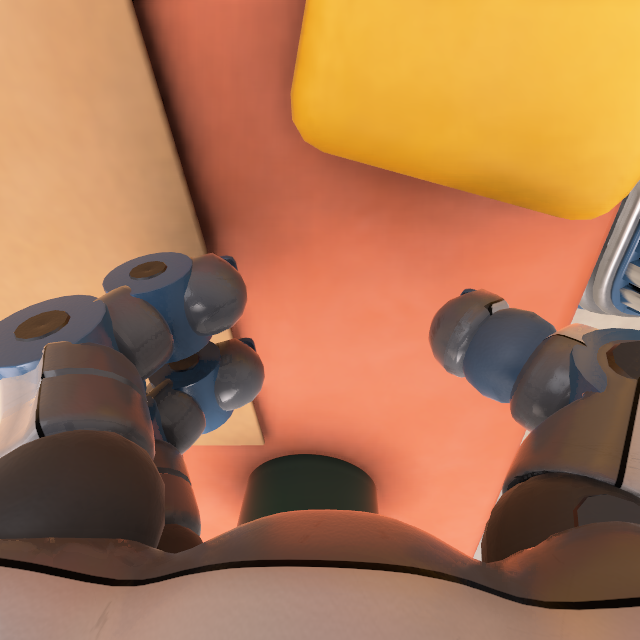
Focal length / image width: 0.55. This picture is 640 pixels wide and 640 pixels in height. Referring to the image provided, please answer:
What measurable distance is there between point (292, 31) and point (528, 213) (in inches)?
4.01

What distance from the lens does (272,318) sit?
17.3 cm

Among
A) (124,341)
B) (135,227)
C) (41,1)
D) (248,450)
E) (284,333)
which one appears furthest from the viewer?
(248,450)

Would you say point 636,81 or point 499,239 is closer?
point 636,81

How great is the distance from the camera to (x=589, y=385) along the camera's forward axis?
6.7cm

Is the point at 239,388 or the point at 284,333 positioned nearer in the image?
the point at 239,388

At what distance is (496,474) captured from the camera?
0.791 feet

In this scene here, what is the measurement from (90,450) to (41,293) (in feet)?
0.478

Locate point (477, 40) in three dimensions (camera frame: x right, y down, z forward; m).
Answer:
(0.034, -0.061, 0.080)

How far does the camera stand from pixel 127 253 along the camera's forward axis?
14.4 cm

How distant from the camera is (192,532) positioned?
0.075 meters

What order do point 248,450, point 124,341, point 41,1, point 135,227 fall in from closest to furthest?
point 124,341 < point 41,1 < point 135,227 < point 248,450

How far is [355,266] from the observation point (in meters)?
0.154

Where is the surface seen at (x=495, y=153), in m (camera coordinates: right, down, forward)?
(0.045, -0.043, 0.093)

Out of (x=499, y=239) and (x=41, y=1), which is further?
(x=499, y=239)

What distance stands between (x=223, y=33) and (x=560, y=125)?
3.85 inches

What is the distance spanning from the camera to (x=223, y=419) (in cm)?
11.3

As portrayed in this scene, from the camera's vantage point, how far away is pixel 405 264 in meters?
0.152

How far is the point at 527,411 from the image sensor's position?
79 millimetres

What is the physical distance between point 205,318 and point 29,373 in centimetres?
3.6

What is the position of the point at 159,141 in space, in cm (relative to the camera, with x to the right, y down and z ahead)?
(-5.2, -5.8, 11.8)

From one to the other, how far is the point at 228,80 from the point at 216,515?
0.997ft

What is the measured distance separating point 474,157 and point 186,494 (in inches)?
4.23
